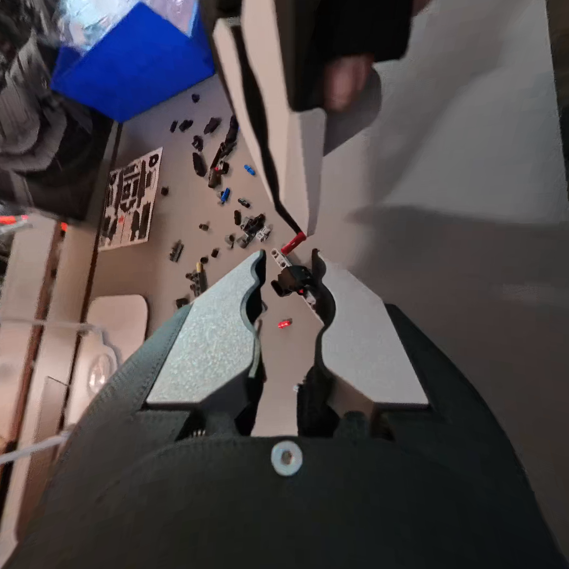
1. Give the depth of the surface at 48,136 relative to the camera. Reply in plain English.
Its depth is about 17.7 in.
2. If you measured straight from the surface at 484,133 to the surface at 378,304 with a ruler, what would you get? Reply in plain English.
The distance is about 6.4 in.
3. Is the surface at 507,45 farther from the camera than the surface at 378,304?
Yep
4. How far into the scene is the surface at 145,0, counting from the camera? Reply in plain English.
The surface at 145,0 sits about 11.5 in away.
